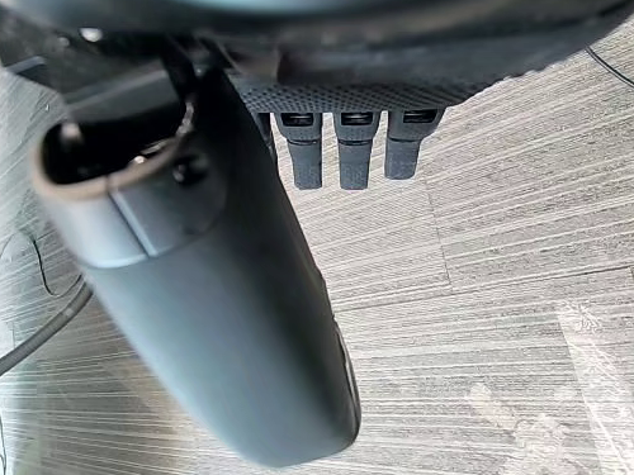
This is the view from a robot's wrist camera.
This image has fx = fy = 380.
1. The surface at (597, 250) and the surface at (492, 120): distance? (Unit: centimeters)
25.1 centimeters.
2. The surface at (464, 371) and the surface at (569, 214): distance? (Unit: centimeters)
30.1 centimeters.
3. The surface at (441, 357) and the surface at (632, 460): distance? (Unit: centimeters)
27.7 centimeters.
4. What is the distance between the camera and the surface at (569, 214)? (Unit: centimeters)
55.3 centimeters.
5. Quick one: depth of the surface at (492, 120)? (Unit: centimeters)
61.5 centimeters.
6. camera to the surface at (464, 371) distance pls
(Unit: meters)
0.644 meters.
